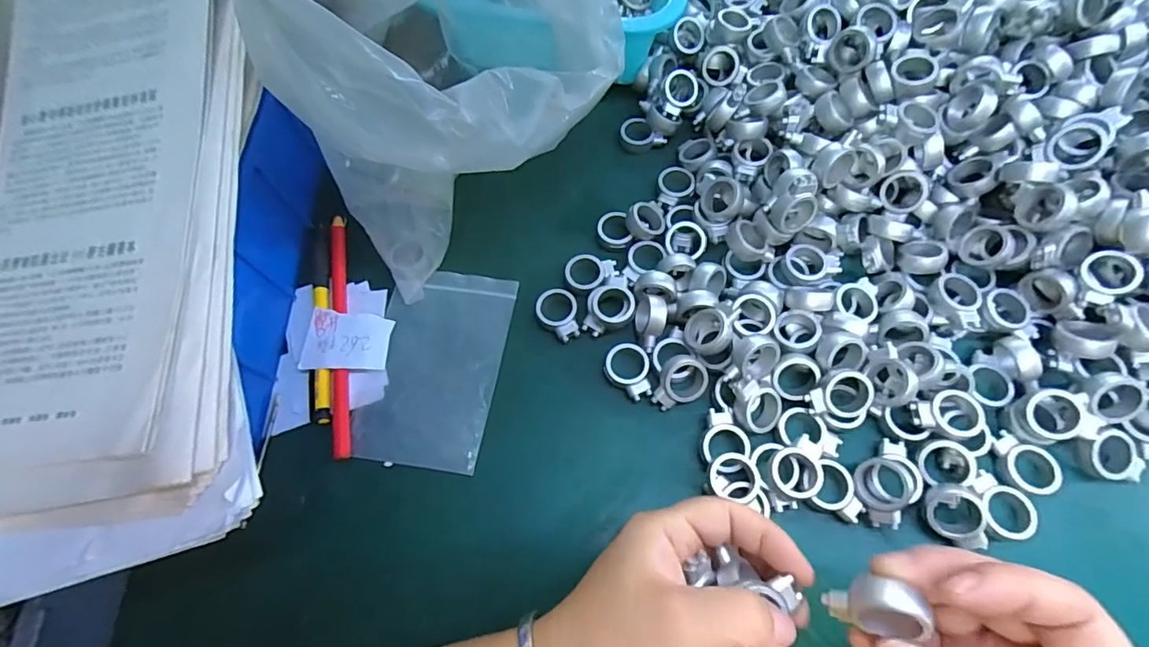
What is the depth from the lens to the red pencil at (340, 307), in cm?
31.7
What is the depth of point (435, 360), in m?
0.308
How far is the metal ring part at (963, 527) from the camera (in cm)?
25.9
